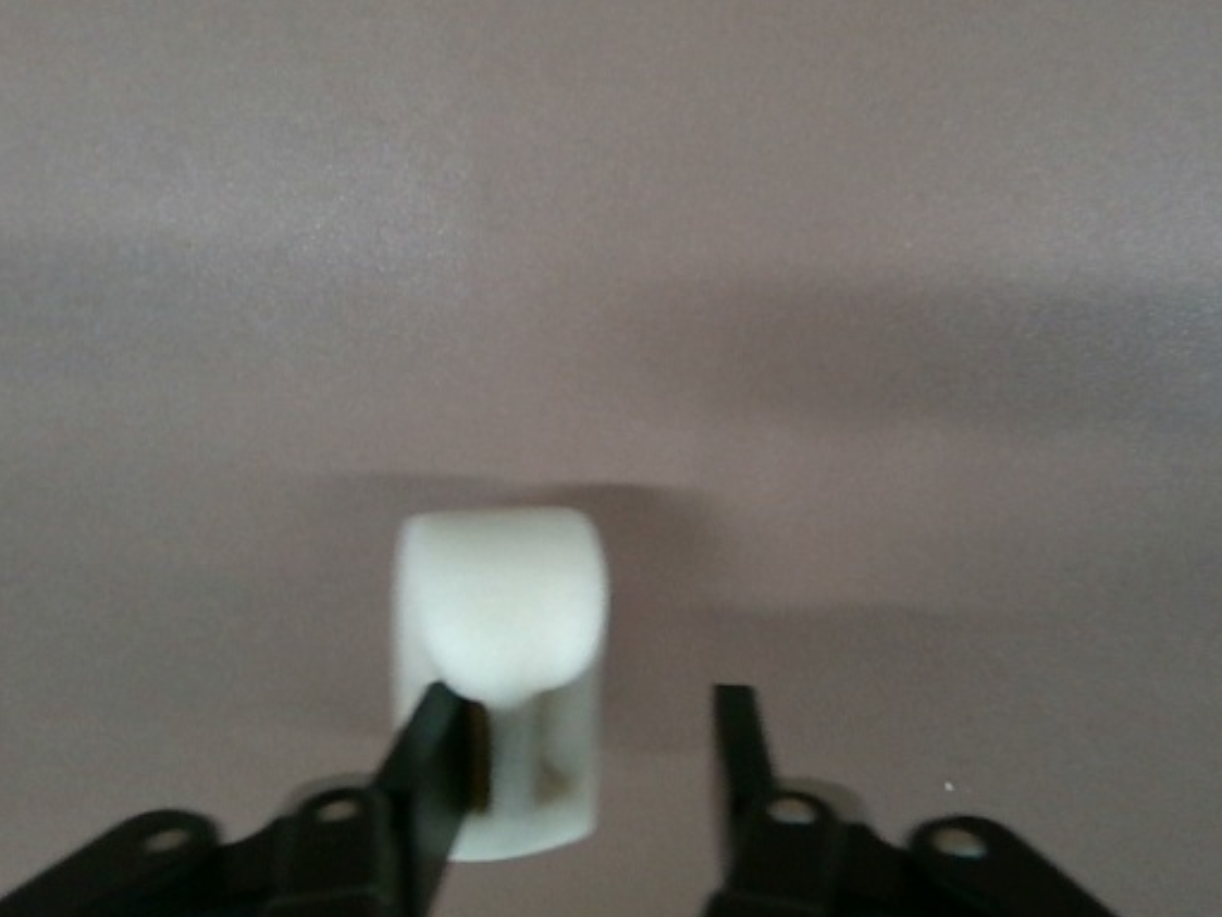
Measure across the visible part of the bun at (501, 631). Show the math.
True size ≈ 5.8 cm
Opposite edges: (501, 509), (501, 858)
Apparent size = 858 − 509 = 349 px
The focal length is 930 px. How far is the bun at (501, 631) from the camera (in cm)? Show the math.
Depth = focal length × true size / apparent size = 930 × 5.8 / 349 = 15.5 cm
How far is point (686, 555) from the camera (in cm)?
19.7
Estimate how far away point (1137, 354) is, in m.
0.189
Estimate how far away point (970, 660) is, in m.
0.199
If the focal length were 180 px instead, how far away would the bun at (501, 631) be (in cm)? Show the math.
Depth = focal length × true size / apparent size = 180 × 5.8 / 349 = 3.0 cm
